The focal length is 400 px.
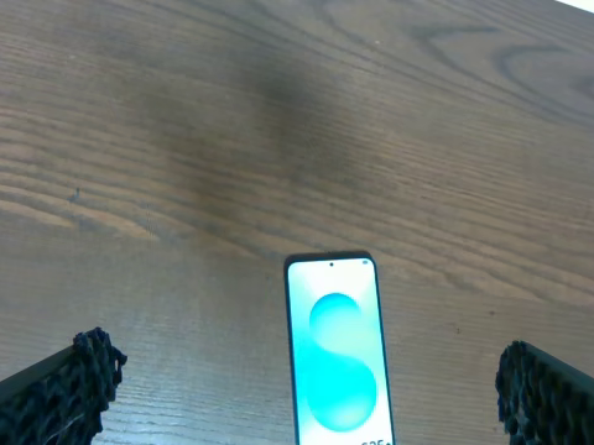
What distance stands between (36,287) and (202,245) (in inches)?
4.59

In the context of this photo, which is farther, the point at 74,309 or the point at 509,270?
the point at 509,270

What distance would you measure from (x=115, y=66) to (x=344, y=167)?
0.680 ft

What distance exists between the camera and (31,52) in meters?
0.319

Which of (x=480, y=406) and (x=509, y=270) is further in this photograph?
(x=509, y=270)

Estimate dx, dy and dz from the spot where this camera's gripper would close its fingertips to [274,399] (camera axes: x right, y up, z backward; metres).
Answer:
(-0.019, -0.099, -0.205)

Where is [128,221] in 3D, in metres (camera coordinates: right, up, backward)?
(-0.127, 0.000, -0.306)

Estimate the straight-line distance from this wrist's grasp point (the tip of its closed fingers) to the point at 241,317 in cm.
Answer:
22.1

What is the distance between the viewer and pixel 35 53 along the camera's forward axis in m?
0.319

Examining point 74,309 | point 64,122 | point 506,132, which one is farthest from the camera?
point 506,132

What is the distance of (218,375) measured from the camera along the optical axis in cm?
29.6

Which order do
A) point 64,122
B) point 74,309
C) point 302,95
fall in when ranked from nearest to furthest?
point 74,309 → point 64,122 → point 302,95

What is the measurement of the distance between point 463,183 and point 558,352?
177 millimetres

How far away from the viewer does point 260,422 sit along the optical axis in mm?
294

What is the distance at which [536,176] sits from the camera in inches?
15.57

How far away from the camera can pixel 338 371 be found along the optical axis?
305 mm

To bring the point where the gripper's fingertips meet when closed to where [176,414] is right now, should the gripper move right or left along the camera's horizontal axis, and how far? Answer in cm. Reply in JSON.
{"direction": "left", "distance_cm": 8.7}

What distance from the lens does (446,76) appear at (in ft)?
1.307

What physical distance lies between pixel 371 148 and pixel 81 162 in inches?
9.41

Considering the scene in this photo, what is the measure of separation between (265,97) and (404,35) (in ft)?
0.534

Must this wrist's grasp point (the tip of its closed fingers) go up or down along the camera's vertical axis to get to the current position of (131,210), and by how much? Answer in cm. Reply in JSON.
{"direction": "up", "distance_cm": 4.3}

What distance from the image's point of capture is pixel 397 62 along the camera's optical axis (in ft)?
1.280

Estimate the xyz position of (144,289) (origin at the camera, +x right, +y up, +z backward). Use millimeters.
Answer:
(-112, -50, -298)

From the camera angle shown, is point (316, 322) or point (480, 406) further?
point (480, 406)

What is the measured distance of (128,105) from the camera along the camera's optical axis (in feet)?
1.067

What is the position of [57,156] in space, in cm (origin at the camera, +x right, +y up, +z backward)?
(-18.0, 5.0, -30.5)

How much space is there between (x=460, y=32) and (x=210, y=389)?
417mm
